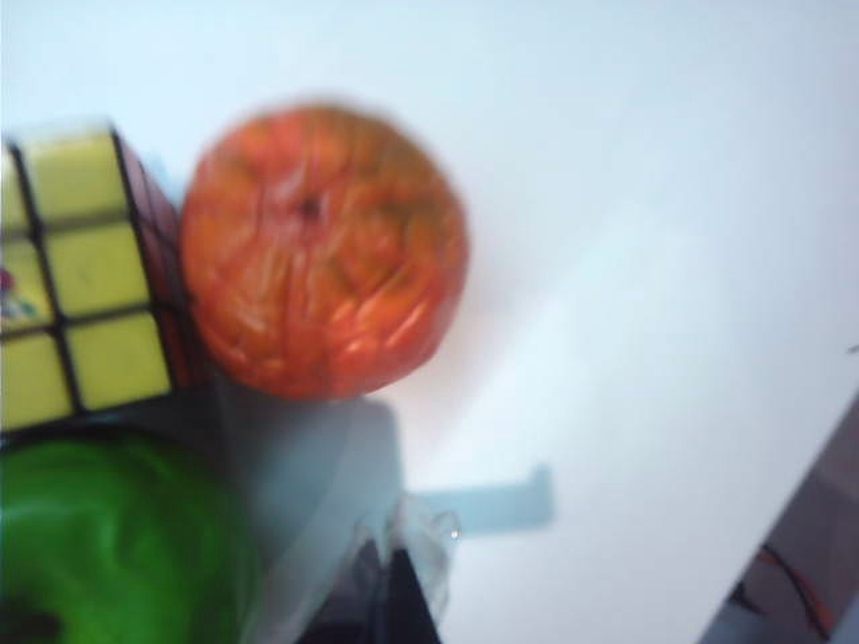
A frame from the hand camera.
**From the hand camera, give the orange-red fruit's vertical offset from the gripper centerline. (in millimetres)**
34 millimeters up

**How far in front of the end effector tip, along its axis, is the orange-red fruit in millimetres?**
around 53 millimeters

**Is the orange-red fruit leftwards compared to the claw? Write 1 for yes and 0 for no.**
1

